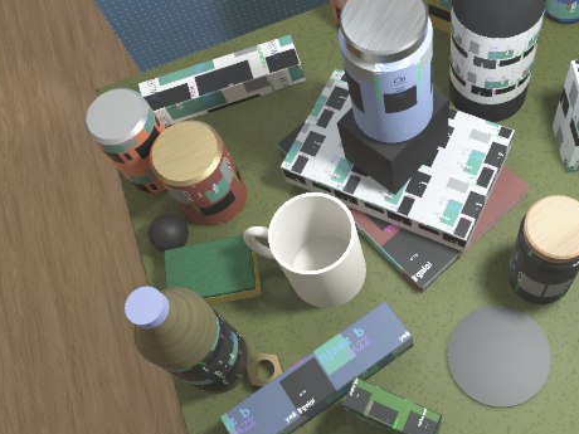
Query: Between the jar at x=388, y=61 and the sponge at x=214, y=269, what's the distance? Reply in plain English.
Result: Straight line: 312 mm.
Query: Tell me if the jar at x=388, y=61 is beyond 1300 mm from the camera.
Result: No.
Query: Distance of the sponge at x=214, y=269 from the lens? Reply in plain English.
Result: Around 751 mm.
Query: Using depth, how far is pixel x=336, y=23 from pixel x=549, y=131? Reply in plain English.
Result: About 284 mm, straight-line.
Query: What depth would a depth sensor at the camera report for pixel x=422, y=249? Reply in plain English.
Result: About 728 mm.
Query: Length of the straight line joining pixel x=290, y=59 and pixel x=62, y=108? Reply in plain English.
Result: Best guess: 1352 mm.
